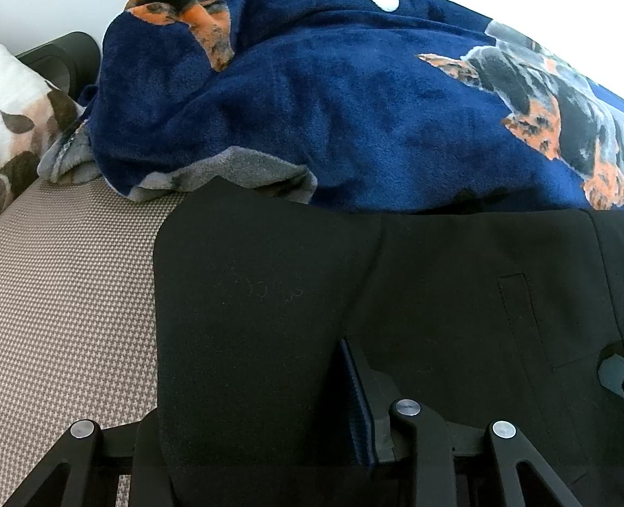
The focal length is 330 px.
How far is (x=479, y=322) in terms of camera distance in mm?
149

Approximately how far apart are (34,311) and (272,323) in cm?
14.0

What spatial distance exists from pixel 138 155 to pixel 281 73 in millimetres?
102

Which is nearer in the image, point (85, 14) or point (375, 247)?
point (375, 247)

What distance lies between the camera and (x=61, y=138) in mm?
203

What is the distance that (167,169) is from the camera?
19.0 centimetres

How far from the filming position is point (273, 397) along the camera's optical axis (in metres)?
0.096

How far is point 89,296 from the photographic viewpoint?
14.9cm

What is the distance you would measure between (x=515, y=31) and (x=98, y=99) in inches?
15.94

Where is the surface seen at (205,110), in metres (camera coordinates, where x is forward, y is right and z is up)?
(0.177, -0.062, 0.086)

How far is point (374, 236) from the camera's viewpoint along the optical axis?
17.4cm

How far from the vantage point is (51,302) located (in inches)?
5.52

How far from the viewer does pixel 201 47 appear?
7.02 inches

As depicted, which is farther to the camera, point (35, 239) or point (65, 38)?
point (65, 38)

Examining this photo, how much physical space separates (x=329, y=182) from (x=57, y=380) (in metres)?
0.188

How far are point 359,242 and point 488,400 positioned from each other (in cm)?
9.8

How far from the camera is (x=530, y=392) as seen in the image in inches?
4.70

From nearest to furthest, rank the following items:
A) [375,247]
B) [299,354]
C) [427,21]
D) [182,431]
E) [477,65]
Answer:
[182,431] → [299,354] → [375,247] → [477,65] → [427,21]

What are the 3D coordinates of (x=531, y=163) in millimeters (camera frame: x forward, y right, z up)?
(193, 158, 64)

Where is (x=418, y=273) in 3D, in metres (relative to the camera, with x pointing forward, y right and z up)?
(0.165, 0.055, -0.010)

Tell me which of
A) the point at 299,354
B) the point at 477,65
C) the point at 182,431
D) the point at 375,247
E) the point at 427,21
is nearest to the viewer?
the point at 182,431

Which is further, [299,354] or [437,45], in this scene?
[437,45]

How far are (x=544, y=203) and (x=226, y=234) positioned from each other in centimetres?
22.5
